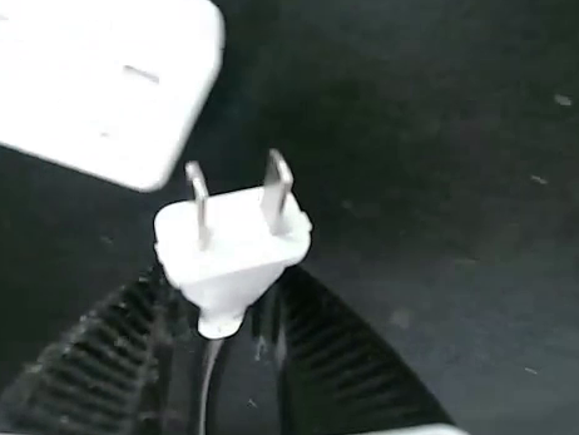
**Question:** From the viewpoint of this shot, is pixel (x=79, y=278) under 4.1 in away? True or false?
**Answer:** false

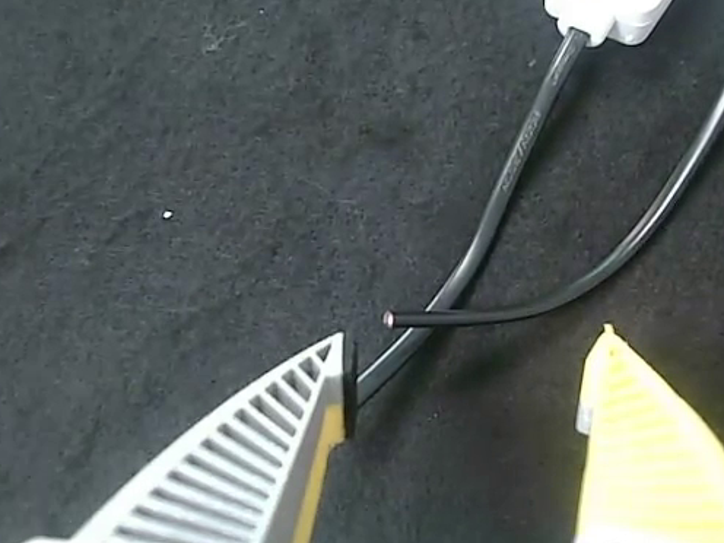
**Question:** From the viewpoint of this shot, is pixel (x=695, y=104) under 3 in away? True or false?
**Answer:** false

